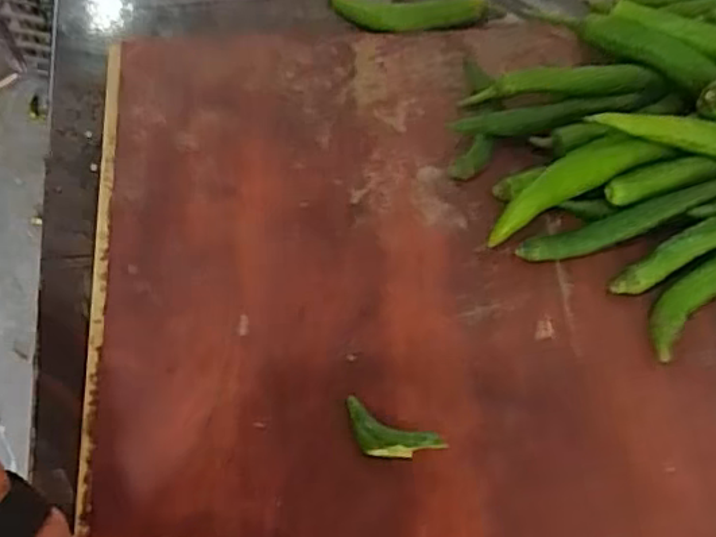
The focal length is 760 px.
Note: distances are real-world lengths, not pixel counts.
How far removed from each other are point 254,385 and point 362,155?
167 millimetres

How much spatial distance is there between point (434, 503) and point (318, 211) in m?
0.188

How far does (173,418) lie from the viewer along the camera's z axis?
1.335 feet

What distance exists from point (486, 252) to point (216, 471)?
20.4 centimetres

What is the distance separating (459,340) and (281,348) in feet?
0.333

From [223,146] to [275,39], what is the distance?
105mm

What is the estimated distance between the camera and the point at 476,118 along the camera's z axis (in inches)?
19.50

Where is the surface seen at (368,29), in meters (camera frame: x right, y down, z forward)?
(0.006, -0.169, 0.550)

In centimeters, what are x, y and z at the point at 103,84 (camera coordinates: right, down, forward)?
(-17.3, -12.4, 51.0)

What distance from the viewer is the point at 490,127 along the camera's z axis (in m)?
0.489

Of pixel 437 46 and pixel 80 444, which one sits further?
pixel 437 46

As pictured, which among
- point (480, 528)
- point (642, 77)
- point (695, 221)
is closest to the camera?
point (480, 528)

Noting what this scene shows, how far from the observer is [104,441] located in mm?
401

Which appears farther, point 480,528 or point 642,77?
point 642,77

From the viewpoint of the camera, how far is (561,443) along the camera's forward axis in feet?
1.346

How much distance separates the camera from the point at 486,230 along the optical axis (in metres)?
0.469

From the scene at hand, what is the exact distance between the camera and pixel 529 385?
0.425 metres

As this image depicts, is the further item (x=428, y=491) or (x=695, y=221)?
(x=695, y=221)

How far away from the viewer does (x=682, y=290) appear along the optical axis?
0.438 metres

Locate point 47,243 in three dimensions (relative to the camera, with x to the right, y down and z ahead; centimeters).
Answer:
(-19.1, -1.5, 45.5)

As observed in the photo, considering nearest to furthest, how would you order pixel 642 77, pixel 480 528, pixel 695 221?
1. pixel 480 528
2. pixel 695 221
3. pixel 642 77

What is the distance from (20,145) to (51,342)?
3.499 feet

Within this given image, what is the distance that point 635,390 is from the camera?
1.407 feet
